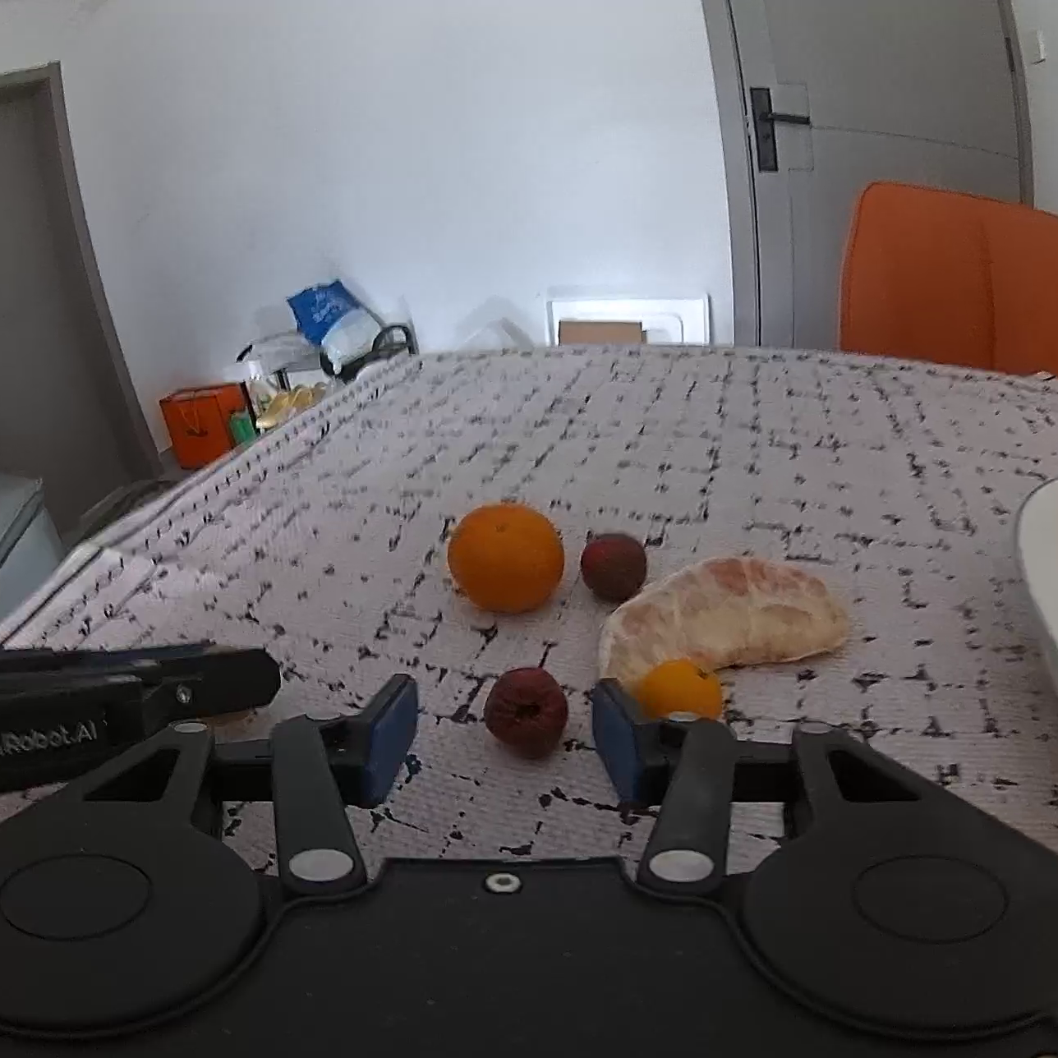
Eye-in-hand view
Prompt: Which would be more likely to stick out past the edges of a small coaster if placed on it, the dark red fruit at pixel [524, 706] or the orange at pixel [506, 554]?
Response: the orange

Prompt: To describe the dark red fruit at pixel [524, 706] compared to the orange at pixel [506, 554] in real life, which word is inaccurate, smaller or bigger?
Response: bigger

